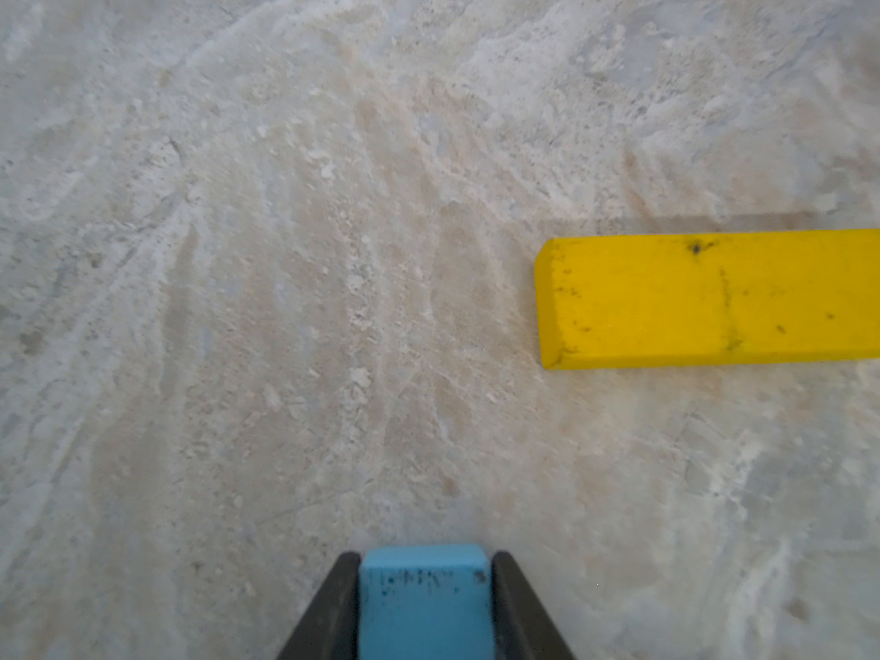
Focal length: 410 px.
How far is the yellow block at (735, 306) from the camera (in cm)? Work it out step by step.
True size ~ 3.0 cm
Opposite edges: (733, 233), (737, 363)
Apparent size = sqrt((737 - 733)**2 + (363 - 233)**2) = 130 px
Distance from the camera = focal length * true size / apparent size = 410 * 3.0 / 130 = 9.5 cm
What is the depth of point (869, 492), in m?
0.103
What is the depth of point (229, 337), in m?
0.111
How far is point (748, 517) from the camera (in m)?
0.102
